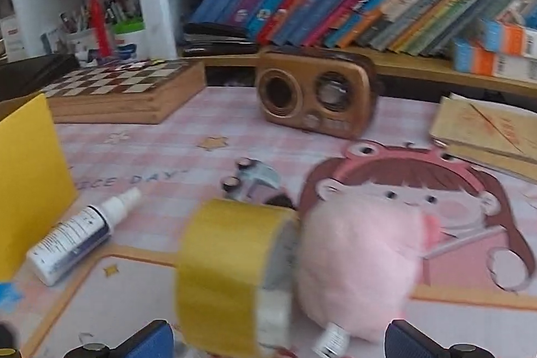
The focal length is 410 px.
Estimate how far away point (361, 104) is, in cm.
40.2
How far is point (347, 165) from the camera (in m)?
0.395
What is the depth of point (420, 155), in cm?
40.5
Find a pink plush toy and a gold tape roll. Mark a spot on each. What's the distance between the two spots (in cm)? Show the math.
Pink plush toy: pixel (363, 246), depth ≈ 20.1 cm
Gold tape roll: pixel (235, 259), depth ≈ 18.2 cm
Offset in the image plane ≈ 6.2 cm
Depth offset = 20.1 - 18.2 = 1.9 cm
Straight-line distance = √(offset in the image plane² + depth offset²) = √(6.2² + 1.9²) = 6.5 cm
